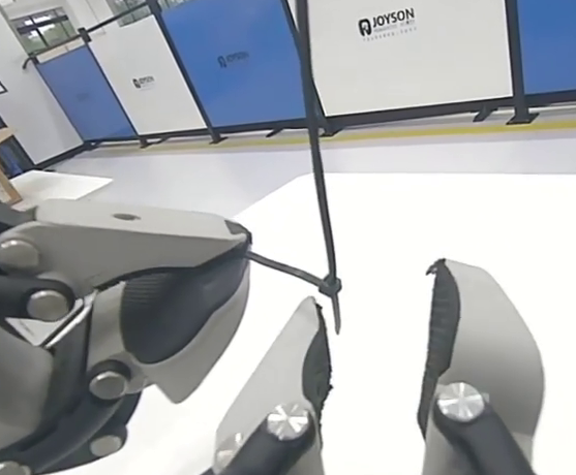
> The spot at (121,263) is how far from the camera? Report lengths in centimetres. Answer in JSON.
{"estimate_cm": 14.7}
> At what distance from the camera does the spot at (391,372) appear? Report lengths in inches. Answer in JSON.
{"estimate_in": 11.6}
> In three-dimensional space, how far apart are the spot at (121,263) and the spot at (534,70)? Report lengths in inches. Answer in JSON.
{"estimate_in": 99.9}
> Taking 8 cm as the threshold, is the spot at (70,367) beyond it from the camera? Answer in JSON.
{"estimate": true}
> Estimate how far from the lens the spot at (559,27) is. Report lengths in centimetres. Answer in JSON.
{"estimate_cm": 203.3}
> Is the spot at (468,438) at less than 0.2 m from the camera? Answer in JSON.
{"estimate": true}
